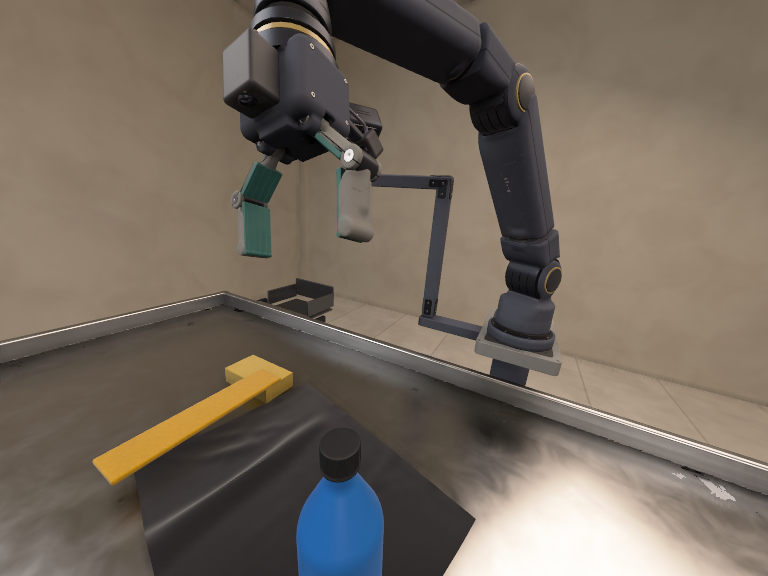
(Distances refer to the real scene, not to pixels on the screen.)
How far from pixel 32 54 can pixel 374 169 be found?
9.951 feet

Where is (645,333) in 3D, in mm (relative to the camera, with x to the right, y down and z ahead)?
(2264, 394, 2332)

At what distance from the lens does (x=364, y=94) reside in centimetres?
306.9

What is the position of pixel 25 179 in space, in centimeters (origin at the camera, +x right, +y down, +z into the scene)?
(-235.5, -71.3, 176.9)

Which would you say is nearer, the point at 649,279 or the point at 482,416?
the point at 482,416

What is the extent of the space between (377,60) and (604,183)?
257.9cm

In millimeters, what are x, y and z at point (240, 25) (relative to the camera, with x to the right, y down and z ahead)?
(-1453, -2657, 2727)

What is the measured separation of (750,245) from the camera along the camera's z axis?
1948 mm

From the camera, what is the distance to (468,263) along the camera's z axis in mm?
2916

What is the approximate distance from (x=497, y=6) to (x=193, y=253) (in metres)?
3.627

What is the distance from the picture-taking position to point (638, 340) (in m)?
2.365

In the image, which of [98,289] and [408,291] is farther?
[408,291]

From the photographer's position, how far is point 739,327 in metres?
2.059

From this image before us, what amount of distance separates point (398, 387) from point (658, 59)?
3.055 metres

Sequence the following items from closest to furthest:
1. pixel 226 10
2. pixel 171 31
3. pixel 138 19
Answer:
pixel 138 19 < pixel 171 31 < pixel 226 10

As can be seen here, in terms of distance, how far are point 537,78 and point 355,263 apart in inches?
102.35

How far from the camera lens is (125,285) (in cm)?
232.3

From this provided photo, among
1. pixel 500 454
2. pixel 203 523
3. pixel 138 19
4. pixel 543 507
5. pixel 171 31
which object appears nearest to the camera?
pixel 203 523

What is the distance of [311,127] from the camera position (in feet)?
0.598

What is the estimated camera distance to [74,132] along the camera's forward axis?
1.912 meters

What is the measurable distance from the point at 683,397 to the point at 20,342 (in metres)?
3.590

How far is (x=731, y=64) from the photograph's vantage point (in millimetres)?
1820

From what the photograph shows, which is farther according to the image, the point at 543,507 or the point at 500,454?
the point at 500,454
